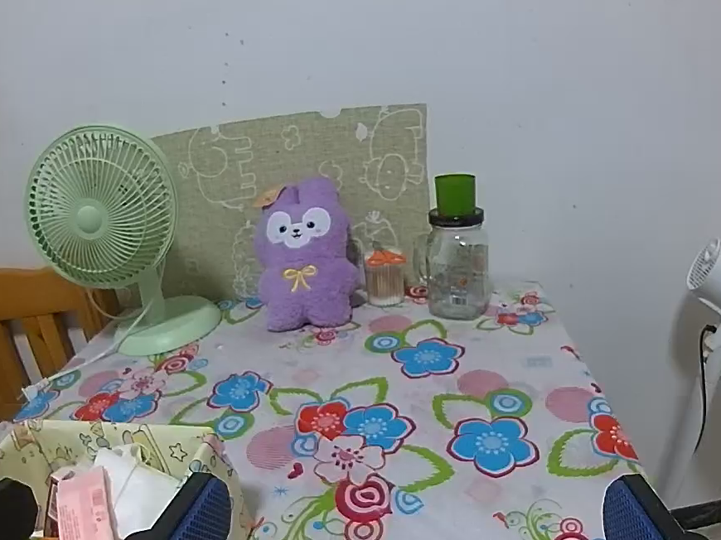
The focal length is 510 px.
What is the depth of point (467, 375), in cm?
55.2
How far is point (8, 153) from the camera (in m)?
0.66
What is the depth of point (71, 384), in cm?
57.8
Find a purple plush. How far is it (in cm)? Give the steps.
Position in the image: (306, 283)
Edges: (258, 258), (346, 250)
Size in the image = √((346 − 258)² + (258 − 250)²) = 88 px
Physical size ≈ 12.3 cm
Distance from the camera = focal length × physical size / size in the image = 510 × 12.3 / 88 = 71.3 cm
